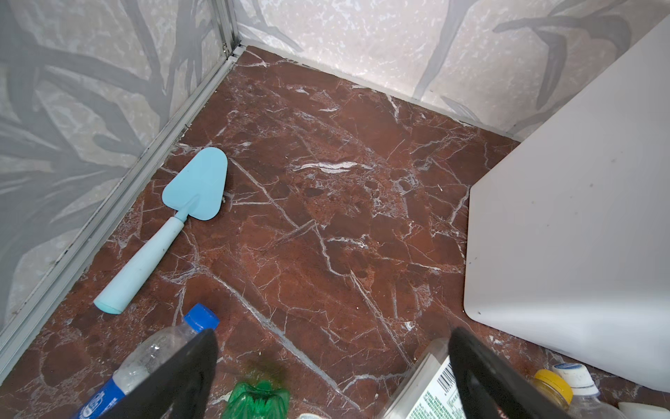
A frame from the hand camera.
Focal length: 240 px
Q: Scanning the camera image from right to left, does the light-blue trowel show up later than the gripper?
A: yes
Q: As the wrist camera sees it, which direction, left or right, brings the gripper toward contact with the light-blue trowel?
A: left
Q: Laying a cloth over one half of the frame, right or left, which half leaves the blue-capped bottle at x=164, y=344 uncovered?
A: right
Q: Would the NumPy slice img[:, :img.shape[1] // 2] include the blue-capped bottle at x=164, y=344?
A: yes
